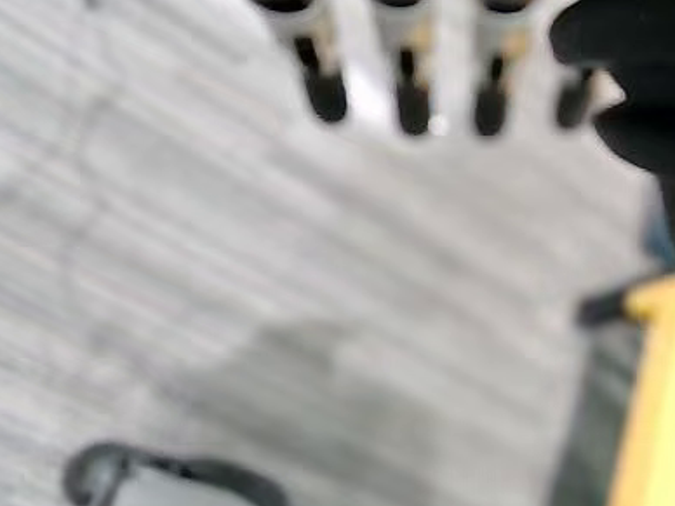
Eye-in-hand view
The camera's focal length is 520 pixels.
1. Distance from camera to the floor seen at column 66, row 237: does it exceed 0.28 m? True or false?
True.
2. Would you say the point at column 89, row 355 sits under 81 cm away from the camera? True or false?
True.
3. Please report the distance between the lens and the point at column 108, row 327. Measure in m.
0.514 m from the camera.
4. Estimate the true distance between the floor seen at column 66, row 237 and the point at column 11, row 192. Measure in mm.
Looks like 60 mm.
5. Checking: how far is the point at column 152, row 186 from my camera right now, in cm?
Its depth is about 55.3 cm.
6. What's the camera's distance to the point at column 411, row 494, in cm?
53.9 cm.
